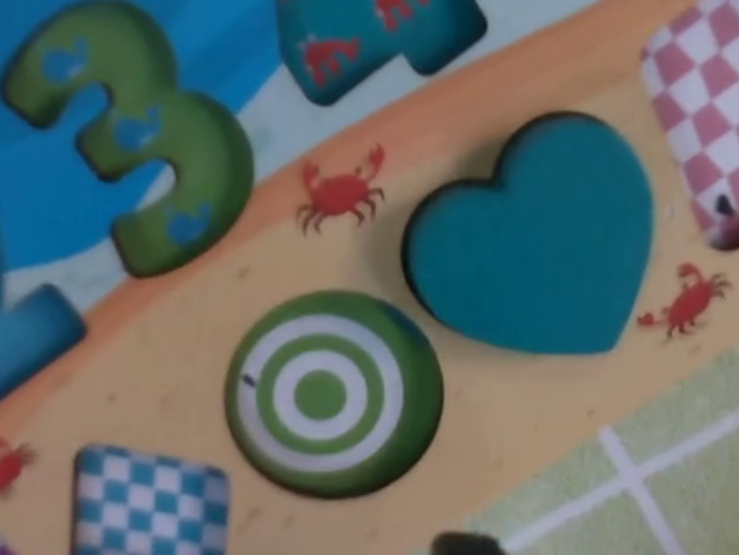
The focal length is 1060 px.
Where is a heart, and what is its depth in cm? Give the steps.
Position in the image: (529, 241)
Edge pixels: (506, 348), (553, 114)
Apparent size = sqrt((553 - 506)**2 + (348 - 114)**2) = 239 px
True size ~ 3.7 cm
Distance = focal length * true size / apparent size = 1060 * 3.7 / 239 = 16.4 cm
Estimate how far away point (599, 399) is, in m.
0.176
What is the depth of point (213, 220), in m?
0.168
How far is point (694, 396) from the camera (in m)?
0.176
